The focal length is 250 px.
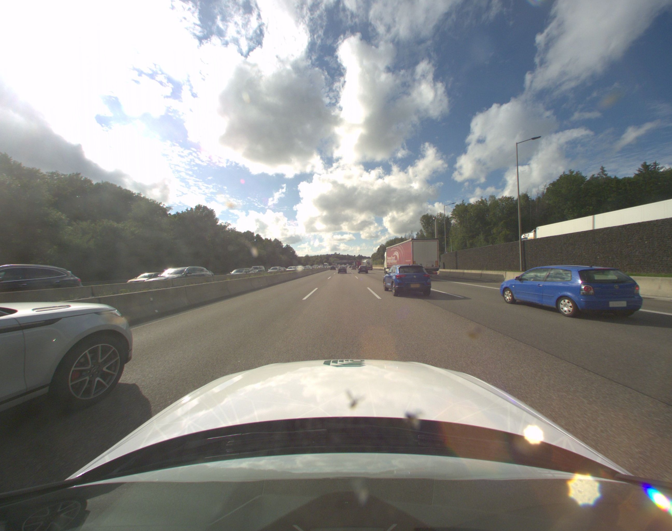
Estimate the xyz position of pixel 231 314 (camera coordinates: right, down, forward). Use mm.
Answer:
(-3529, 1598, 8124)

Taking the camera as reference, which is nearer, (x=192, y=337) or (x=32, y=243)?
(x=192, y=337)

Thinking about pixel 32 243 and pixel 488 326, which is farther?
pixel 32 243

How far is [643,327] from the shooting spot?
18.9 feet

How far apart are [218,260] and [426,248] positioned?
6137cm

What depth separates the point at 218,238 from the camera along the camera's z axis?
72277 millimetres

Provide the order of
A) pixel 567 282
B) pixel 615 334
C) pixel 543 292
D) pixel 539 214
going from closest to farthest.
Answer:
pixel 615 334
pixel 567 282
pixel 543 292
pixel 539 214

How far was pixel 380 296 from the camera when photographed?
39.5ft

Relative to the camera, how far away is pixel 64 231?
101 feet

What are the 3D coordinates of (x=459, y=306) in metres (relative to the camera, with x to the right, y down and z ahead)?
(4.19, 1.47, 8.87)

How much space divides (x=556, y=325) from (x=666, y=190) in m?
108

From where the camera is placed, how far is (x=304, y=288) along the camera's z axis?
17.2 meters

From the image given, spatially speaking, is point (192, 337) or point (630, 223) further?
point (630, 223)

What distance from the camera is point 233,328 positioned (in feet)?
20.7

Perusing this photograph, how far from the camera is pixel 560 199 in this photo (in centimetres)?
6839

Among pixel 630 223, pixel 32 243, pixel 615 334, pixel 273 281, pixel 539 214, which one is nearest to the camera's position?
pixel 615 334

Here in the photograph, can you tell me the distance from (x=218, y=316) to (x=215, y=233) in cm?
6535

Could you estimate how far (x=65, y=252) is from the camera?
102ft

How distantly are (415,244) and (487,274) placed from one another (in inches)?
281

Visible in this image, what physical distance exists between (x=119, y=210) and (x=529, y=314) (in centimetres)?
8755

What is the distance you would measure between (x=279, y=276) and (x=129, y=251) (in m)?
32.1

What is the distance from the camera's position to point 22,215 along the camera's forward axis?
1071 inches

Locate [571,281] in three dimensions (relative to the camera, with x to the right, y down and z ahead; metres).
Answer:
(6.40, 0.48, 6.98)
